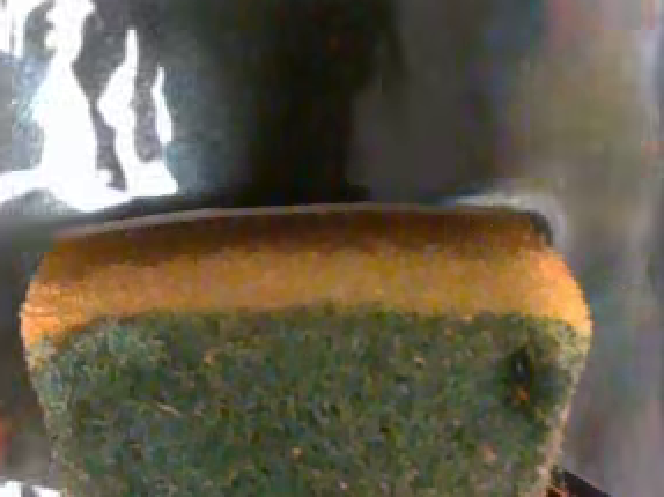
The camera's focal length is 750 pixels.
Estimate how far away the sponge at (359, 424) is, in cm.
7.0
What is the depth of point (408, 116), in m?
0.088
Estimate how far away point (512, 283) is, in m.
0.065
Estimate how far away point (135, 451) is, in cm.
7.1
